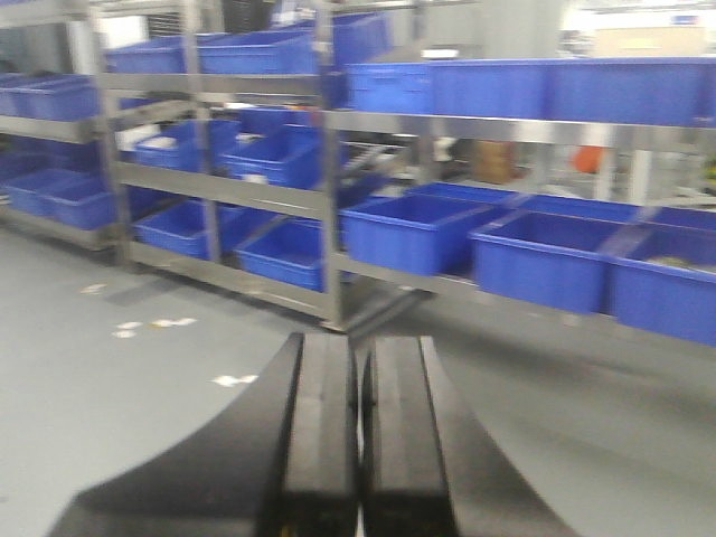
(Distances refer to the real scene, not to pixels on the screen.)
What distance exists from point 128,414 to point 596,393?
1.52 m

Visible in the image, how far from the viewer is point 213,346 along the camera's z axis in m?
2.25

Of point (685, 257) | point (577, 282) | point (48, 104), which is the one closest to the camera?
point (577, 282)

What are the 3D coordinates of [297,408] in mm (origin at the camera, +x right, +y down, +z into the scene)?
(-8, 26, 87)

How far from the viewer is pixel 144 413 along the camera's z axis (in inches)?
71.41

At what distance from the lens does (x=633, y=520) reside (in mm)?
1283

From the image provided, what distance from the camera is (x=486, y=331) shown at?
2.22m

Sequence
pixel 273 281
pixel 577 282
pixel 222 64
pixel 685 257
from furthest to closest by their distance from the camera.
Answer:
1. pixel 273 281
2. pixel 222 64
3. pixel 685 257
4. pixel 577 282

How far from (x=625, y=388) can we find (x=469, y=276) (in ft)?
2.22

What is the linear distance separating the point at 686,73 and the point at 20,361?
2.40m

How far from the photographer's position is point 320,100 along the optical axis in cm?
177.4

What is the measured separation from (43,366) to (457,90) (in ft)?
6.03

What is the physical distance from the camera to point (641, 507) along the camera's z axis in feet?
4.33

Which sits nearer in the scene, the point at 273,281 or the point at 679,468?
the point at 679,468

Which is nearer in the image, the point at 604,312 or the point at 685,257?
the point at 604,312

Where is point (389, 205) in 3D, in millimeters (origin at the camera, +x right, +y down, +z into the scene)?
(168, -144, 2062)

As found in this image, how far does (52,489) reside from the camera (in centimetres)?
150.0

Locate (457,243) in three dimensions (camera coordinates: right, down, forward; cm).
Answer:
(35.7, -0.1, 175.7)

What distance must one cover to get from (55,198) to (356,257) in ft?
6.88

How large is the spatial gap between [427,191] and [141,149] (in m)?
1.36

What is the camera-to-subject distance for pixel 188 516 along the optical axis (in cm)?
5.9

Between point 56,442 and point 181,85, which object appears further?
point 181,85

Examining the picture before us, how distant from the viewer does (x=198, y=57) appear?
2.12m
